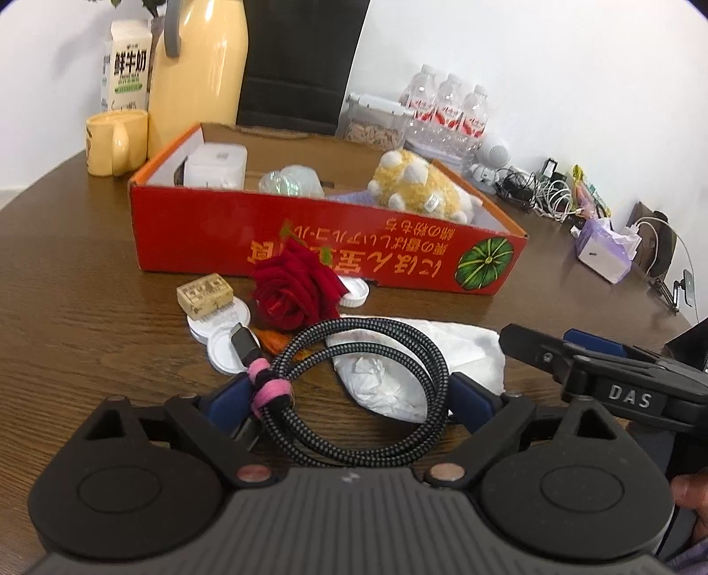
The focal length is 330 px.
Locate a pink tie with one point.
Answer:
(267, 389)

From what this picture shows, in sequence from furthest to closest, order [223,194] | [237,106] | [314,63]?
[314,63], [237,106], [223,194]

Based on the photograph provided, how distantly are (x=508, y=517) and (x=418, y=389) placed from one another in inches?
5.24

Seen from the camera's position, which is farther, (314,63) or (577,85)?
(577,85)

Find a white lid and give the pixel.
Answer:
(228, 349)

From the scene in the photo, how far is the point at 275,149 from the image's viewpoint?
0.387m

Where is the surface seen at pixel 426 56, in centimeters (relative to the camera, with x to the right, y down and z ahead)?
(15.6, -50.0, 54.7)

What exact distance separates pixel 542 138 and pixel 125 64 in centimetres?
92.1

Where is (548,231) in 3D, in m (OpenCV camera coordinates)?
(0.405, -0.132, 0.590)

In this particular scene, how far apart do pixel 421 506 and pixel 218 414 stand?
0.085 m

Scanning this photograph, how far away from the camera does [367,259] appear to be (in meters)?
0.251

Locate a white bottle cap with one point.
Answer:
(354, 293)

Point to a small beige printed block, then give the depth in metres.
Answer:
(205, 291), 0.190 metres

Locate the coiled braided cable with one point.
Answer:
(354, 389)

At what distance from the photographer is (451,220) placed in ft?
0.796

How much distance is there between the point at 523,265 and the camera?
405mm

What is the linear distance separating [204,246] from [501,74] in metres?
0.740

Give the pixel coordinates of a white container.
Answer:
[217,166]

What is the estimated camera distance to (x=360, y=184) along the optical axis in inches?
17.50

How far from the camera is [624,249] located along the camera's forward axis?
18.18 inches

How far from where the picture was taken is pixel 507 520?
0.139ft

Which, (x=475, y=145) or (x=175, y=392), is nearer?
(x=175, y=392)

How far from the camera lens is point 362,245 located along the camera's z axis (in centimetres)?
24.0
